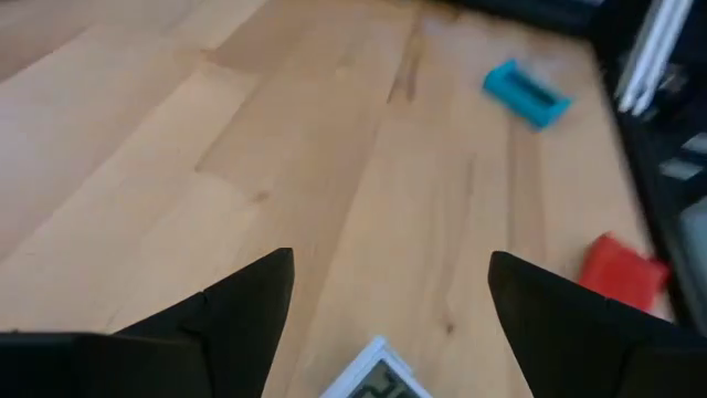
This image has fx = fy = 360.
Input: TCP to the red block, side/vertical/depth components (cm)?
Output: 13.2 to the right; 4.6 down; 6.7 forward
